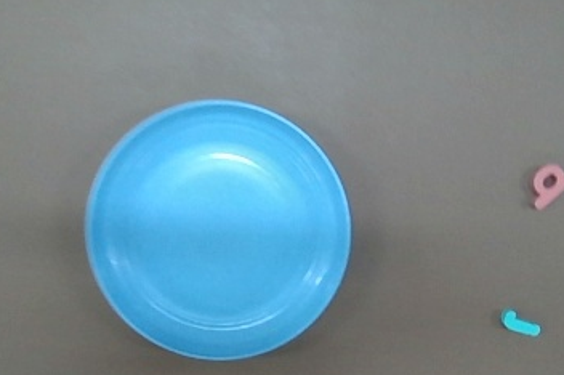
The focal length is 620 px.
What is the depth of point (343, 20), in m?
0.454
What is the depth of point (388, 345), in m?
0.512
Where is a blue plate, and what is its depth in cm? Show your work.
Pixel: (218, 228)
Endpoints: (125, 137), (311, 323)
Size in the image = √((311 − 125)² + (323 − 137)²) = 263 px
Real size ≈ 19.7 cm
Distance from the camera = focal length × real size / size in the image = 620 × 19.7 / 263 = 46.4 cm
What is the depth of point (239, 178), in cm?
47.4
